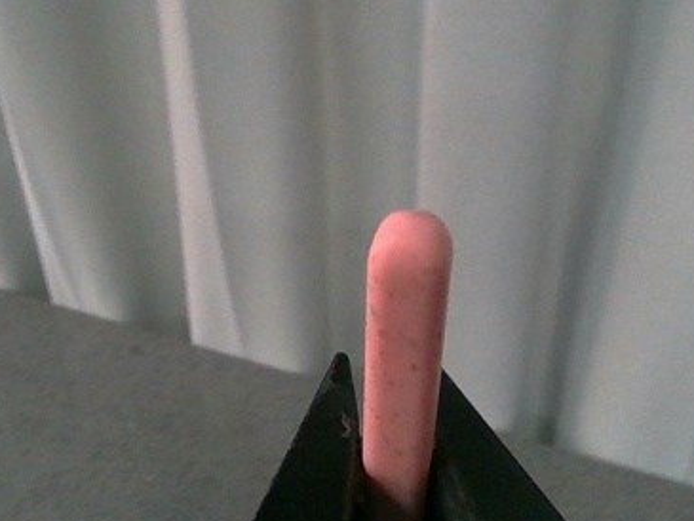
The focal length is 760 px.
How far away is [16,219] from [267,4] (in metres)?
0.360

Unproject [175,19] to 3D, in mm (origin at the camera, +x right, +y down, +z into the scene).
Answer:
(-105, -148, 452)

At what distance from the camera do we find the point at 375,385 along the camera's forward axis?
77 mm

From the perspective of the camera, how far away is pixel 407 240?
7.0 centimetres

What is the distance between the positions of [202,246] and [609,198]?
288 mm

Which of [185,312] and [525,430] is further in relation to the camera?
[185,312]

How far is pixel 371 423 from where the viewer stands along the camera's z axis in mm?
79

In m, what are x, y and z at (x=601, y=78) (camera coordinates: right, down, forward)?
(0.148, -0.106, 0.444)

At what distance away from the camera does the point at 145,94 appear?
549mm

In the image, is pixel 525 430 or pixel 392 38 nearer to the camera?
pixel 392 38

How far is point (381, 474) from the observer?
0.080 meters

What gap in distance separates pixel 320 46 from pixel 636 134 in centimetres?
20.6

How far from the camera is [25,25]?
1.671 ft

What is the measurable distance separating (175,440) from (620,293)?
328 millimetres

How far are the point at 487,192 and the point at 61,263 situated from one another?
386 mm

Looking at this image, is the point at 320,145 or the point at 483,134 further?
the point at 320,145

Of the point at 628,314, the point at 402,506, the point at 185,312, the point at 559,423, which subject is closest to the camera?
the point at 402,506

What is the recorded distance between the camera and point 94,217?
0.620 metres

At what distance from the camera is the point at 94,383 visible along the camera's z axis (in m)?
0.615

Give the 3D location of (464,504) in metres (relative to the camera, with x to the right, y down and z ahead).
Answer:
(0.011, 0.023, 0.073)

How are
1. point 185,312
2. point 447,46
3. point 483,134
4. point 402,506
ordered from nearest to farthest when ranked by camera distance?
point 402,506 → point 447,46 → point 483,134 → point 185,312

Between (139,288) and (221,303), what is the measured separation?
0.116m

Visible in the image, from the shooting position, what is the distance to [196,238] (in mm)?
566
